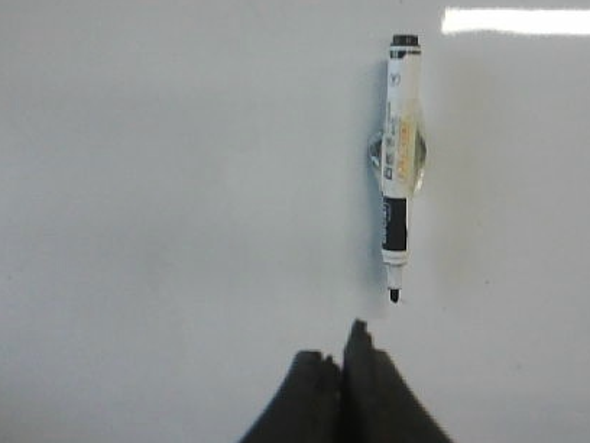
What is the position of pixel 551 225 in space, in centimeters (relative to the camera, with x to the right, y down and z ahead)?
(13.8, 0.2, 37.2)

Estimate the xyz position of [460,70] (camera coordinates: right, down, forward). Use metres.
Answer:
(0.085, -0.078, 0.363)

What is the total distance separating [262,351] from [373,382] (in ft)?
1.016

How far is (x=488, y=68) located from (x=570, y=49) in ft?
0.136

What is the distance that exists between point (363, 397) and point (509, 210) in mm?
294

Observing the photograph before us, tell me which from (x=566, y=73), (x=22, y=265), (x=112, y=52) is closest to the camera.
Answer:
(x=566, y=73)

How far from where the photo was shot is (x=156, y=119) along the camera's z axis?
0.388 meters

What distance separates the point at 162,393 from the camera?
16.59 inches

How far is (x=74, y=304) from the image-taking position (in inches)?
16.41

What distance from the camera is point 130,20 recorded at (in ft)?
1.245

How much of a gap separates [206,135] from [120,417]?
0.177 metres

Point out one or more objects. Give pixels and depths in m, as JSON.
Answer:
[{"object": "whiteboard", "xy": [100, 214], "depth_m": 0.404}, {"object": "marker", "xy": [399, 162], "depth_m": 0.353}]

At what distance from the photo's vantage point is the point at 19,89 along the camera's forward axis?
0.395 m

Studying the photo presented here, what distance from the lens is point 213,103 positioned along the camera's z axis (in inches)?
15.07

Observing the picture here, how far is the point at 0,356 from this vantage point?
1.409 feet

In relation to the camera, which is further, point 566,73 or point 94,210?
point 94,210

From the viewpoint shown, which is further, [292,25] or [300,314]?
[300,314]

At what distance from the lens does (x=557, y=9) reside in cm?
35.0
